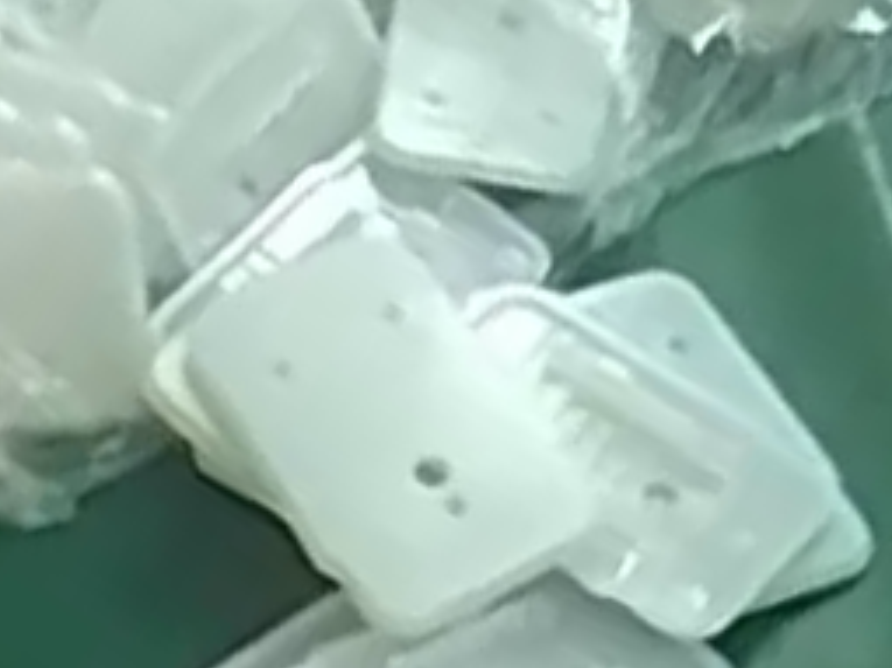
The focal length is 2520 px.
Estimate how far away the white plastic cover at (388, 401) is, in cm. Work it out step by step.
Edges: (260, 268), (492, 604)
Physical size ~ 6.4 cm
Apparent size = sqrt((492 - 260)**2 + (604 - 268)**2) = 408 px
Depth = focal length * physical size / apparent size = 2520 * 6.4 / 408 = 39.5 cm
